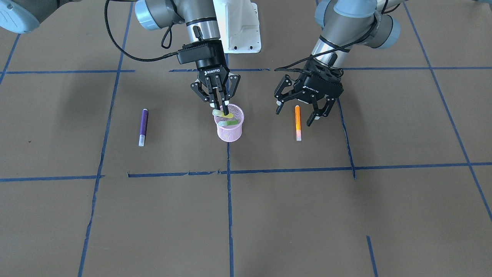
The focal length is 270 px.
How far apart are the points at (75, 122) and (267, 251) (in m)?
0.739
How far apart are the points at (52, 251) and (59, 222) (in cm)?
7.6
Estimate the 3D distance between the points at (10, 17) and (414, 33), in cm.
138.2
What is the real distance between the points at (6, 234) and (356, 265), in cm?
97.1
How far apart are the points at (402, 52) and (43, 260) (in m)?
1.405
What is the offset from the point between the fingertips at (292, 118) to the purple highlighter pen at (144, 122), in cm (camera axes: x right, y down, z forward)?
-46.6, 0.0, 16.0
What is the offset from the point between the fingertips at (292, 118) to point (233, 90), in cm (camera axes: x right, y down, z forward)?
-15.7, -6.7, -5.4
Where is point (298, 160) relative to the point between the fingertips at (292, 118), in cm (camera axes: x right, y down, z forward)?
4.3, 12.4, 13.5
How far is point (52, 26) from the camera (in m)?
1.045
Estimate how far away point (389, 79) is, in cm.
101.1
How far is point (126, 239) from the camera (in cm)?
74.3
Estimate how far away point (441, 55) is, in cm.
107.3
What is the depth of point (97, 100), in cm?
92.0
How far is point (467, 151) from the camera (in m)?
0.901
